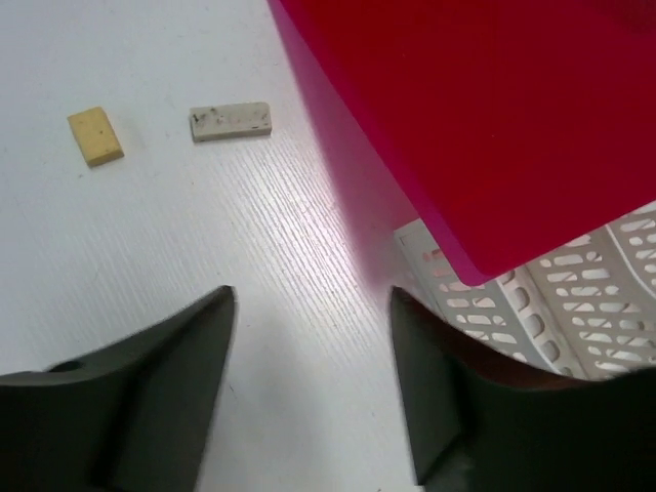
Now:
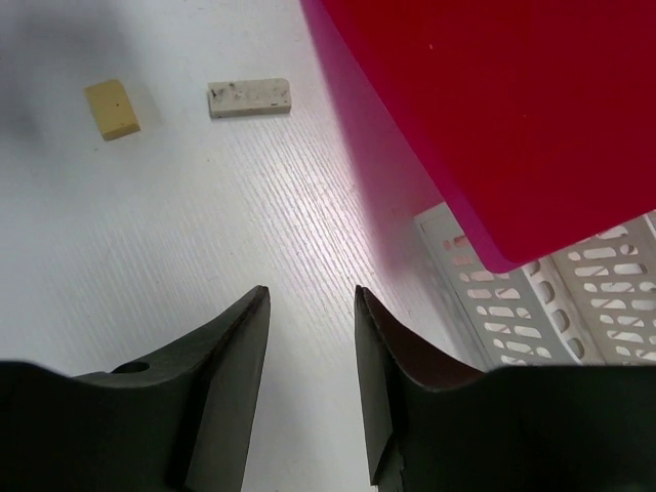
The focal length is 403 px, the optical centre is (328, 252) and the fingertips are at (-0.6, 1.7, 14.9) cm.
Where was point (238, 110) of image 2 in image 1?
[220, 134]
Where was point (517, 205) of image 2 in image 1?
[487, 220]
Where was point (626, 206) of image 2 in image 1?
[587, 218]
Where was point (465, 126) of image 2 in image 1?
[436, 145]
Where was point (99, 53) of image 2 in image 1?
[82, 82]
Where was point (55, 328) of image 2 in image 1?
[44, 354]
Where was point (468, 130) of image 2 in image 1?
[439, 149]
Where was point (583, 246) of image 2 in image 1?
[554, 254]
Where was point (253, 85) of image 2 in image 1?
[234, 109]
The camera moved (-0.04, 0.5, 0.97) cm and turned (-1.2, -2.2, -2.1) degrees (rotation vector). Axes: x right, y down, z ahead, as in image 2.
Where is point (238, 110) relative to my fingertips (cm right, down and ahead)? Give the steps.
In image 1: (220, 134)
Lens distortion: small
With the camera's turn undone = (220, 134) rotated by (1.2, 2.2, 2.1) degrees = (240, 122)
Shift in y = 122 − 110 = 12 px
Pixels from centre = 122 − 252 = -130 px
Depth = (focal length × move down − pixels from centre × move ahead) ÷ shift = (403 × 0.5 − (-130) × 0.97) ÷ 12 = (201.5 − (-126.1)) ÷ 12 = 327.6 ÷ 12 = 27.3 cm
Right of the camera = (x − centre x) × depth ÷ focal length = (238 − 328) × 27.3 ÷ 403 = -6.1 cm
Down from the camera = (y − centre y) × depth ÷ focal length = (110 − 252) × 27.3 ÷ 403 = -9.6 cm
Offset = (right, down, depth) − fingertips = (-6.1, -9.6, 27.3) − (-0.6, 1.7, 14.9) = (-5.5, -11.3, 12.4) cm
If I closed now, would that point be between the fingertips? no
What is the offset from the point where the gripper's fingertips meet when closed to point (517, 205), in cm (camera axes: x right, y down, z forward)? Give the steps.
In image 1: (487, 220)
Lens distortion: small
With the camera's turn undone = (487, 220) rotated by (1.2, 2.2, 2.1) degrees = (507, 217)
Shift in y = 217 − 205 = 12 px
Pixels from centre = 217 − 252 = -35 px
Depth = (focal length × move down − pixels from centre × move ahead) ÷ shift = (403 × 0.5 − (-35) × 0.97) ÷ 12 = (201.5 − (-33.95)) ÷ 12 = 235.45 ÷ 12 = 19.6 cm
Right of the camera = (x − centre x) × depth ÷ focal length = (517 − 328) × 19.6 ÷ 403 = 9.2 cm
Down from the camera = (y − centre y) × depth ÷ focal length = (205 − 252) × 19.6 ÷ 403 = -2.3 cm
Offset = (right, down, depth) − fingertips = (9.2, -2.3, 19.6) − (-0.6, 1.7, 14.9) = (9.8, -4.0, 4.7) cm
If I closed now, would that point be between the fingertips? no
